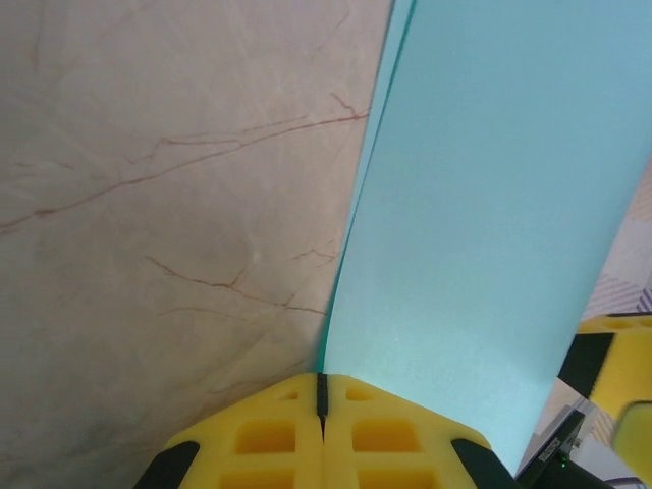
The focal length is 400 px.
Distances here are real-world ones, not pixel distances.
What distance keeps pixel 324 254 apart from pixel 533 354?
10.0 cm

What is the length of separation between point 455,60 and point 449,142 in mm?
17

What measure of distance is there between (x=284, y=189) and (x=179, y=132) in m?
0.02

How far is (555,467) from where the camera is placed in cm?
37.0

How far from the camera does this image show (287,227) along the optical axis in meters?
0.07

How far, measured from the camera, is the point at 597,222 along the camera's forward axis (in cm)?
13.8

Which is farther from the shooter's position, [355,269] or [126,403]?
[355,269]

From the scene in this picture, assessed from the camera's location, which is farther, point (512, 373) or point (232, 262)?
point (512, 373)

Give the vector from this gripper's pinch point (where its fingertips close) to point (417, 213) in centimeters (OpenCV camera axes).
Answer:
(2.2, -4.3, 0.2)

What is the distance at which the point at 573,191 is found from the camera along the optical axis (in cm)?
12.5

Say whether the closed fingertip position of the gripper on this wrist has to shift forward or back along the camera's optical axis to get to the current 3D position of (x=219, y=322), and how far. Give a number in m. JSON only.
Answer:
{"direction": "back", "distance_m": 0.021}

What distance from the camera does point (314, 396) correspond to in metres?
0.08

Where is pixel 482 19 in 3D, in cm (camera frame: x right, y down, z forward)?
(3.5, -4.9, 8.6)

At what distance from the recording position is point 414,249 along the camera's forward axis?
9.8 cm

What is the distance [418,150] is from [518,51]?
3.6 centimetres

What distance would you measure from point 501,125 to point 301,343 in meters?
0.07

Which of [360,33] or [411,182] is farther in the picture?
[411,182]

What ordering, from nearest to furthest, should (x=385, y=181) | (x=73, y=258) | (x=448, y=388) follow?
(x=73, y=258) < (x=385, y=181) < (x=448, y=388)

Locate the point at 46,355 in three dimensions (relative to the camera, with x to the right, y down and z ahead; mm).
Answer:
(-37, 15, 54)

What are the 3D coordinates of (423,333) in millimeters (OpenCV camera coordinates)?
(28, 24, 108)

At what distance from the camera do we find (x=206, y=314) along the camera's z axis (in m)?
0.07

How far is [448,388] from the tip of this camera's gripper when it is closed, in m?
0.05

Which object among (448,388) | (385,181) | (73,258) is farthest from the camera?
(448,388)

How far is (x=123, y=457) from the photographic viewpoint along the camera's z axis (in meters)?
0.07

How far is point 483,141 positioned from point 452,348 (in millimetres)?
59

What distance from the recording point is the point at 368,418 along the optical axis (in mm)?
70

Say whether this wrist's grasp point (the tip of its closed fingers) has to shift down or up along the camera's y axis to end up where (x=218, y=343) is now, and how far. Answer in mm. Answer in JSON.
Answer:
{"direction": "up", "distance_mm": 17}
